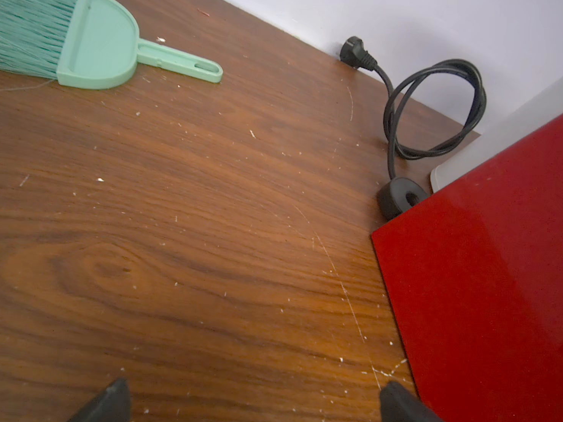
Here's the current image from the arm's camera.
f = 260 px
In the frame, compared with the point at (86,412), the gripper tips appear higher.
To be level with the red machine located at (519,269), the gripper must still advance 6.2 cm.
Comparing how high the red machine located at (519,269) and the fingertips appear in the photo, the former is higher.
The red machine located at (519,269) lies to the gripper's right.
